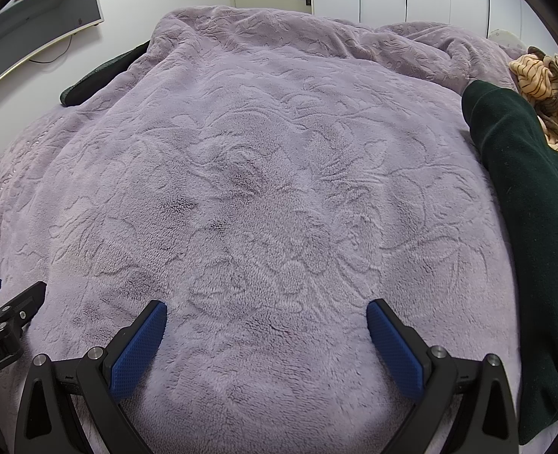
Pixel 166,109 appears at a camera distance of 6.3 in.
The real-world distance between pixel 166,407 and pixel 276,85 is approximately 9.0 in.
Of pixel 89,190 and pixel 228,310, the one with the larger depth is pixel 89,190.
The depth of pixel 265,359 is 3.3 in.
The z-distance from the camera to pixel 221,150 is 5.2 in.
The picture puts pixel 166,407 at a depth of 2.7 in.
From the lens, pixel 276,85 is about 6.8 in away.
